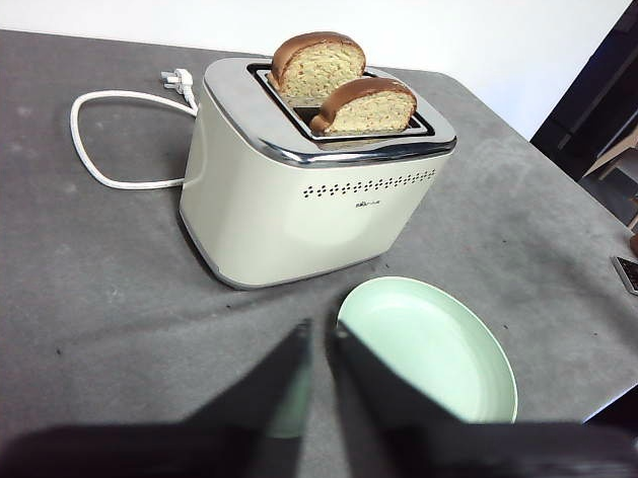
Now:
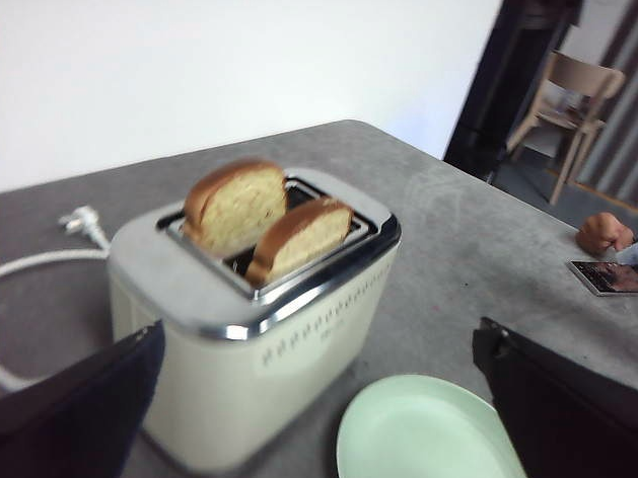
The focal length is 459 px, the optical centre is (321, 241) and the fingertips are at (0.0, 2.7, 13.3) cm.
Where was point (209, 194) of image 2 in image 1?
[297, 50]
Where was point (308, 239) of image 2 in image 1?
[369, 111]
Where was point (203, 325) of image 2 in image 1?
[265, 140]
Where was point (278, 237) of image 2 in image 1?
[345, 96]
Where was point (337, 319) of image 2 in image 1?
[374, 195]
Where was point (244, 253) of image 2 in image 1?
[312, 110]
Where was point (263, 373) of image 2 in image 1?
[301, 205]
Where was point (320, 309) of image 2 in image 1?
[362, 172]
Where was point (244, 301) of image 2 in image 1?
[302, 138]
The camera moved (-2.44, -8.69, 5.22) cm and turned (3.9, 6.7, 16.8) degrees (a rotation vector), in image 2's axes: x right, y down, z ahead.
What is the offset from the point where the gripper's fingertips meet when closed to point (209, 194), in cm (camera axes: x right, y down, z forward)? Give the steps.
In image 1: (297, 50)
Lens distortion: small
Corrected for the turn = (297, 50) rotated by (-3.9, -6.7, -16.8) degrees = (195, 105)
Parallax in y = 105 − 194 = -89 px
Pixels from centre = 105 − 241 = -136 px
Depth = (focal length × move down − pixels from centre × move ahead) ÷ parallax = (459 × (-8.69) − (-136) × 5.22) ÷ (-89) = (-3988.71 − (-709.92)) ÷ (-89) = -3278.79 ÷ (-89) = 36.8 cm
Right of the camera = (x − centre x) × depth ÷ focal length = (209 − 321) × 36.8 ÷ 459 = -9.0 cm
Down from the camera = (y − centre y) × depth ÷ focal length = (194 − 241) × 36.8 ÷ 459 = -3.8 cm
From the fingertips = (right, down, depth) − fingertips = (-9.0, -3.8, 36.8) − (0.0, 2.7, 13.3) = (-9.0, -6.5, 23.5) cm
If I closed now, would that point be between the fingertips? no
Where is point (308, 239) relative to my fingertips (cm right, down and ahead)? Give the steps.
In image 1: (369, 111)
Lens distortion: small
Corrected for the turn = (369, 111) rotated by (-3.9, -6.7, -16.8) degrees = (281, 143)
Parallax in y = 143 − 239 = -96 px
Pixels from centre = 143 − 241 = -98 px
Depth = (focal length × move down − pixels from centre × move ahead) ÷ parallax = (459 × (-8.69) − (-98) × 5.22) ÷ (-96) = (-3988.71 − (-511.56)) ÷ (-96) = -3477.15 ÷ (-96) = 36.2 cm
Right of the camera = (x − centre x) × depth ÷ focal length = (308 − 321) × 36.2 ÷ 459 = -1.0 cm
Down from the camera = (y − centre y) × depth ÷ focal length = (239 − 241) × 36.2 ÷ 459 = -0.2 cm
From the fingertips = (right, down, depth) − fingertips = (-1.0, -0.2, 36.2) − (0.0, 2.7, 13.3) = (-1.0, -2.9, 22.9) cm
If I closed now, would that point be between the fingertips? no
